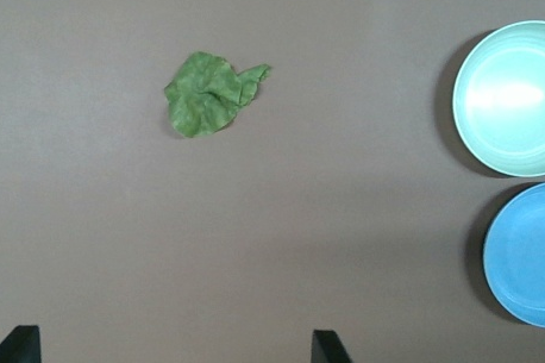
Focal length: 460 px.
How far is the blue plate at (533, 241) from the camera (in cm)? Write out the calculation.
Real size ≈ 18.3 cm
Edge pixels: (533, 186), (533, 324)
Size in pixels = 324 - 186 = 138 px
Distance from the camera = focal length · real size / size in pixels = 460 · 18.3 / 138 = 61.0 cm
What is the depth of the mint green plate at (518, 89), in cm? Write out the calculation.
Real size ≈ 19.4 cm
Edge pixels: (518, 23), (518, 175)
Size in pixels = 175 - 23 = 152 px
Distance from the camera = focal length · real size / size in pixels = 460 · 19.4 / 152 = 58.7 cm
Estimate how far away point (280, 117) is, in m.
0.610
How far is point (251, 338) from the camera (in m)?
0.628
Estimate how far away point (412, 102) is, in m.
0.607
